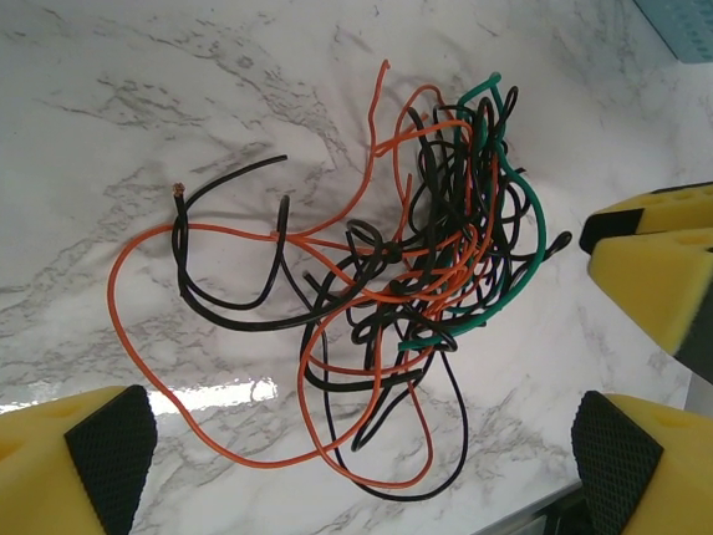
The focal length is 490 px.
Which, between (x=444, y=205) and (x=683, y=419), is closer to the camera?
(x=683, y=419)

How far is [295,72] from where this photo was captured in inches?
6.91

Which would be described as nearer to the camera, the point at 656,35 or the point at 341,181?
the point at 341,181

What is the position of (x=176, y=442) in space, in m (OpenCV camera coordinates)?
(-0.064, 0.062, 0.171)

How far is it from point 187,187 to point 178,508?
0.380 ft

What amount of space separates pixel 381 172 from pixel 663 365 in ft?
1.57

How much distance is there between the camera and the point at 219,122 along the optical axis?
0.16 m

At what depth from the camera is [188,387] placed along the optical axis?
0.560ft

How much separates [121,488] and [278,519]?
14.1cm

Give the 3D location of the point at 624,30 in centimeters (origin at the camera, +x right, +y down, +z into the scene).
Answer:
(18.7, -16.5, 33.2)

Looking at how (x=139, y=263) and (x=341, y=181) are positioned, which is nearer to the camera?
(x=139, y=263)

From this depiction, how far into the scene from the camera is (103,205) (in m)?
0.14

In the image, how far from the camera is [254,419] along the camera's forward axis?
0.19 metres

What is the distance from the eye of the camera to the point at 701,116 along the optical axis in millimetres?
467

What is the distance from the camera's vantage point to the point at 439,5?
21.5 cm

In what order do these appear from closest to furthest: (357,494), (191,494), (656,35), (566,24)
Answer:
(191,494), (357,494), (566,24), (656,35)

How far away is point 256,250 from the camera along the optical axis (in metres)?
0.18

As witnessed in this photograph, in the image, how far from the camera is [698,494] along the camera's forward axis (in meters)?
0.06

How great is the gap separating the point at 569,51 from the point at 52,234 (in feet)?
0.96

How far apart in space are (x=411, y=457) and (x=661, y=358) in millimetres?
395

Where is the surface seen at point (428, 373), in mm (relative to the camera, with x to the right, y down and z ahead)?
(38, 56, 257)

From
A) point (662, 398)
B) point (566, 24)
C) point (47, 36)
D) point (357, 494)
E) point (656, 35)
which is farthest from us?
point (662, 398)

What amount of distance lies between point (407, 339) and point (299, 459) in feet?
0.23
